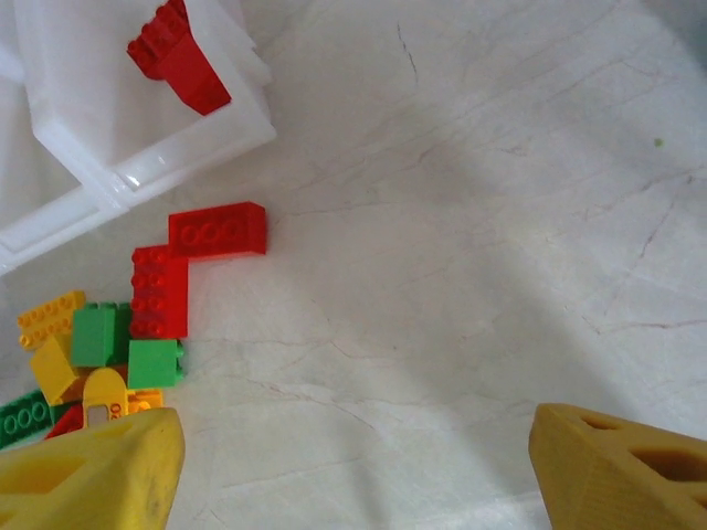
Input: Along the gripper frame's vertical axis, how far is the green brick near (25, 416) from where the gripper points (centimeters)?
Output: 17.2 centimeters down
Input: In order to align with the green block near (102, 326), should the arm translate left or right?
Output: left
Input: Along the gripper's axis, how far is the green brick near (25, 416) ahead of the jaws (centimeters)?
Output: 17.2 centimeters
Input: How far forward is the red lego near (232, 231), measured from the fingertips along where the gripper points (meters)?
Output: 0.185 meters
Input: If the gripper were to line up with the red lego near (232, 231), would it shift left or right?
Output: left
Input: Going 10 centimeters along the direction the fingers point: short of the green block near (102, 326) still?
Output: yes
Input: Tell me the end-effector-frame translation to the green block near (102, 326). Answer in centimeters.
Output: 16.7 centimeters left, 9.1 centimeters down, 17.2 centimeters forward
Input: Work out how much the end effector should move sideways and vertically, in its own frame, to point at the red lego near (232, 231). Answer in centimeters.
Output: 7.5 centimeters left, 2.8 centimeters down
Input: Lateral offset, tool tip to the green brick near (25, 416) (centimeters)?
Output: 24.6 centimeters left
